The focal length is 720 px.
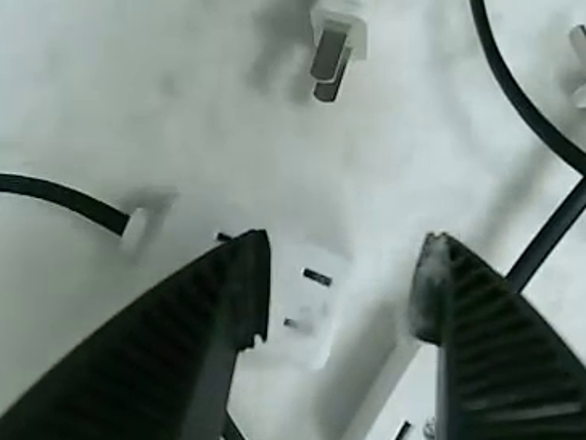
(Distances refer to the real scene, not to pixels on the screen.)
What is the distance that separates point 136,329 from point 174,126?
0.083 metres

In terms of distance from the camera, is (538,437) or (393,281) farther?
(393,281)

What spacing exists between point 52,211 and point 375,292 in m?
0.082

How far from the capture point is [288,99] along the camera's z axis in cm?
18.2

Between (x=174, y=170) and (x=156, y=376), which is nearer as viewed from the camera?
(x=156, y=376)

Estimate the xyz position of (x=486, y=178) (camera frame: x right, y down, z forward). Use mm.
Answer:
(49, -10, 180)

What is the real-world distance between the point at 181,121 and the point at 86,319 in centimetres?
5.4

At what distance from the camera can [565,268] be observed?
7.02 inches

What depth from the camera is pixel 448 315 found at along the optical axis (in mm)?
111

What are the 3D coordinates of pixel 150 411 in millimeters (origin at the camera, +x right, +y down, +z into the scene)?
(-18, 24, 93)

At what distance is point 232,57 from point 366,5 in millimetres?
36

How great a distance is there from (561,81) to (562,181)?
0.025 metres

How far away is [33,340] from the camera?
18.2 cm

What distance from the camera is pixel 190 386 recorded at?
9.8cm

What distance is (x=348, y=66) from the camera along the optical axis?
180mm

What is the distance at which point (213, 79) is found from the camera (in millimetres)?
182

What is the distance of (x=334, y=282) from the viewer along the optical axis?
18.0 centimetres

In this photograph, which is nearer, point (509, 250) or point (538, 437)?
point (538, 437)

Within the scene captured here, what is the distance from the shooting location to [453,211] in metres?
0.180

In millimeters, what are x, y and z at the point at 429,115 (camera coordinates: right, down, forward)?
(34, -26, 180)

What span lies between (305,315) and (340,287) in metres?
0.011
